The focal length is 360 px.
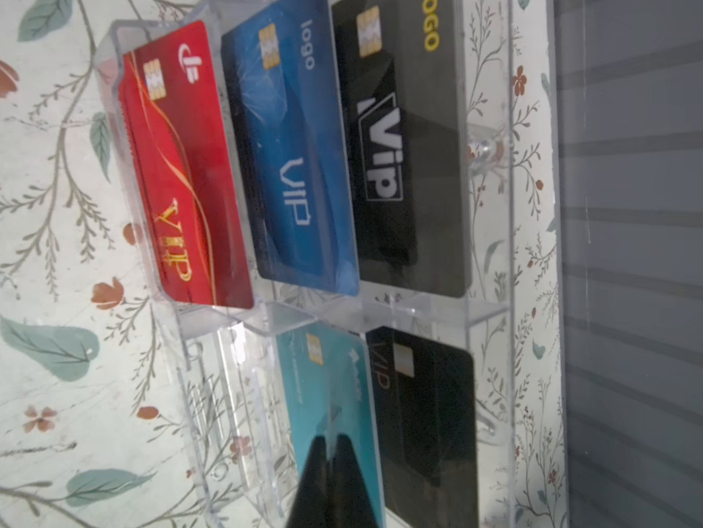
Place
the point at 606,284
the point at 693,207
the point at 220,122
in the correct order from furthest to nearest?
the point at 606,284 > the point at 693,207 > the point at 220,122

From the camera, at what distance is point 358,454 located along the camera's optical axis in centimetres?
13.4

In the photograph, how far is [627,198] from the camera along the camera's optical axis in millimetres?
324

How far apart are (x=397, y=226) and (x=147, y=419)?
134 millimetres

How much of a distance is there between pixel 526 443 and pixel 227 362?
31.2 centimetres

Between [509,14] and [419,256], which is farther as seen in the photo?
[509,14]

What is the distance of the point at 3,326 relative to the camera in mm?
121

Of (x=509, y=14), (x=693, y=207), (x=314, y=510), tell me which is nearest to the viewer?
(x=314, y=510)

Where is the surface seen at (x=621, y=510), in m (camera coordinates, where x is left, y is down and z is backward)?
(-0.302, 0.258, -0.431)

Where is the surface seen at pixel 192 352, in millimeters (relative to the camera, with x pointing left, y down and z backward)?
(73, 37, -159)

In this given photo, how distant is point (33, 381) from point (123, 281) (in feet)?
0.149

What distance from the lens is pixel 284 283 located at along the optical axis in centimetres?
13.7

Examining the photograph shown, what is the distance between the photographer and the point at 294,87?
0.354ft

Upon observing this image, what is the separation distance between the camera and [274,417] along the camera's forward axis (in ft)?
0.622

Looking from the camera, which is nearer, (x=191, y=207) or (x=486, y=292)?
(x=191, y=207)

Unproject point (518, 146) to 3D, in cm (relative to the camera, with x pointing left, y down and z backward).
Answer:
(-12.6, -8.5, -28.0)

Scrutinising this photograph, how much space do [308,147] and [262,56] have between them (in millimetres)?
32

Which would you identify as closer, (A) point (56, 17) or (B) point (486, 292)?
(A) point (56, 17)

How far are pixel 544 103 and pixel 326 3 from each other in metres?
0.260

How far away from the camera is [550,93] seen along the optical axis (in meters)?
0.296

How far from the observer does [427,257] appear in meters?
0.114

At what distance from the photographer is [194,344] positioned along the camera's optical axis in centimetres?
15.9

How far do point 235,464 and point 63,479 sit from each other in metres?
0.073
